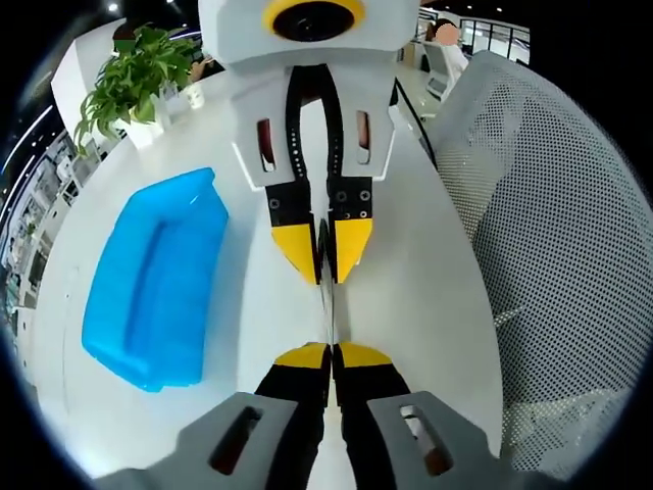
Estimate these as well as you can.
1. Distance between the tweezers seen at <329, 301> and the container seen at <154, 281> please
Report lengths in cm. No need to be exact.
17
2. Camera distance of the tweezers seen at <329, 301> (cm)? No need to be exact.
14
3. How far off is the point at <483, 128> from whoever took this picture (cm)? No need to be exact.
16
4. Say which is more distant from the camera: the point at <508, 203> or the point at <351, 151>.
point at <508, 203>
5. Depth estimate for the container seen at <154, 281>, please. Report lengths in cm. No need to be exact.
15
6. The point at <233, 194> or the point at <260, 263>, farther from camera?
point at <233, 194>
